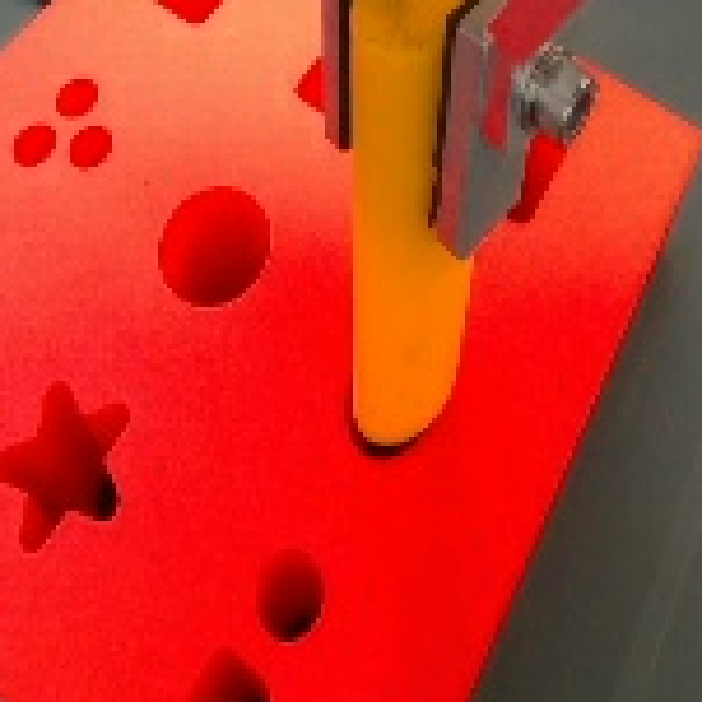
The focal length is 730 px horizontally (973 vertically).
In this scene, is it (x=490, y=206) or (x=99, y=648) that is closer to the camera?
(x=490, y=206)

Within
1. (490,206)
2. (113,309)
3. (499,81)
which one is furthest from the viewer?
(113,309)

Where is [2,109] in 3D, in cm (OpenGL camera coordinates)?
(-12.3, 6.4, -25.7)

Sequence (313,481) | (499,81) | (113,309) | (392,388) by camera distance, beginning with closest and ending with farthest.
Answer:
(499,81) → (392,388) → (313,481) → (113,309)

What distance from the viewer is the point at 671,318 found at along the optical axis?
10.67 inches

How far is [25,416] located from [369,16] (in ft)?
0.462

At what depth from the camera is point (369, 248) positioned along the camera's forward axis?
0.151 metres

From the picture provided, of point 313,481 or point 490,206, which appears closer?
point 490,206

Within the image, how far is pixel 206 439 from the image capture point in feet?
0.672

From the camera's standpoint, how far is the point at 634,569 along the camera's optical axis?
0.774 ft

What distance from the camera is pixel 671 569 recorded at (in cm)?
23.5

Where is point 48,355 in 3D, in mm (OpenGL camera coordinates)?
(-89, -1, -217)

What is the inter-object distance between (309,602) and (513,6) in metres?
0.138

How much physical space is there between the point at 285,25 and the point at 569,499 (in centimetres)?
16.4

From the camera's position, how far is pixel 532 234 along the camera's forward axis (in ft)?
0.747

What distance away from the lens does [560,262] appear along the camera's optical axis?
0.223 meters

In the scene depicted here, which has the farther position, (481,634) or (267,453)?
(267,453)

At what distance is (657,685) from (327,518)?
0.367 feet

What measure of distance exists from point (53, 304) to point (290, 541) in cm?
9.4

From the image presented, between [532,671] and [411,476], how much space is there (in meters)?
0.068

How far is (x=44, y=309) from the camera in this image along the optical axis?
223mm

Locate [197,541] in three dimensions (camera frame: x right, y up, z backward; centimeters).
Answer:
(-4.0, -3.7, -19.3)

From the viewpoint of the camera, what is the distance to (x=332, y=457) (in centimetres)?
20.1
